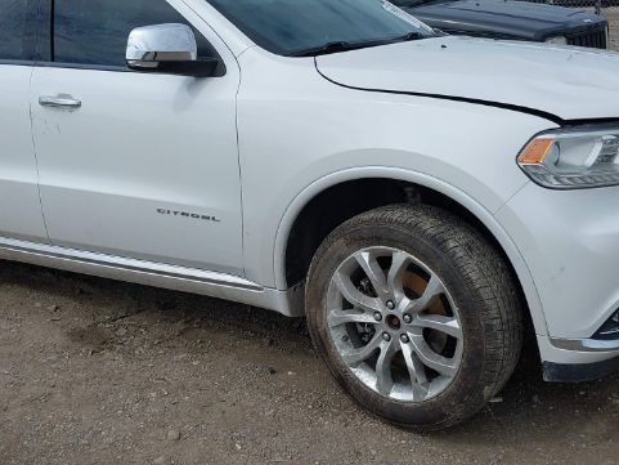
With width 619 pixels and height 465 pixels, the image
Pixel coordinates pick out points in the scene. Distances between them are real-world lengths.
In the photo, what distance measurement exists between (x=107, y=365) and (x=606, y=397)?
85.1 inches

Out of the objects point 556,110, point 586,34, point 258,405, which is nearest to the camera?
point 556,110

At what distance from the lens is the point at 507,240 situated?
3151mm

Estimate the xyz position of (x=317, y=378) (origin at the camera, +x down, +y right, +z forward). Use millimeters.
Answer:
(627, 33, 4058)

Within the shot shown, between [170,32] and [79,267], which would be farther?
[79,267]

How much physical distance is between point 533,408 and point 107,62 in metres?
2.33

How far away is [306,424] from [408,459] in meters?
0.46

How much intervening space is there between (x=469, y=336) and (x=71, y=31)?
232 centimetres

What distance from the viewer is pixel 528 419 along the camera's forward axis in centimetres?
366

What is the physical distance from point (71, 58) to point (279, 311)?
1516 mm

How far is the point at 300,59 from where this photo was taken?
3727 millimetres

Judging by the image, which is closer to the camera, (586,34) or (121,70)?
(121,70)

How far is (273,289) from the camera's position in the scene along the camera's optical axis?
3.81 metres

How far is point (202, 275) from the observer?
398 cm

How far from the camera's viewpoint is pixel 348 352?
3.60 m

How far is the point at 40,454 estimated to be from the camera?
11.6 ft

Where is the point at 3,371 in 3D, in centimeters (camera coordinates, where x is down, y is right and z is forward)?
(63, -138, 423)

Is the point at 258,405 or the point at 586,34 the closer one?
the point at 258,405

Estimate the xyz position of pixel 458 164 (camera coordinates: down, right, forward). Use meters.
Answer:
(-0.23, 0.51, 3.18)

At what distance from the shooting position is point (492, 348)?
3.24 meters

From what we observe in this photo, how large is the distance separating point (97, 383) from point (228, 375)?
22.4 inches

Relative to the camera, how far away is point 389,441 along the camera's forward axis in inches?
139

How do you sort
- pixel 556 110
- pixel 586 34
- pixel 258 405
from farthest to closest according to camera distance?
1. pixel 586 34
2. pixel 258 405
3. pixel 556 110
